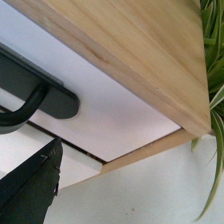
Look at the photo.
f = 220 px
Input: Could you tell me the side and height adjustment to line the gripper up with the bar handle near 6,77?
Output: 2.8 in to the left, 0.8 in up
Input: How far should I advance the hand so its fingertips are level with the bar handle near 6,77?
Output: around 1.0 in
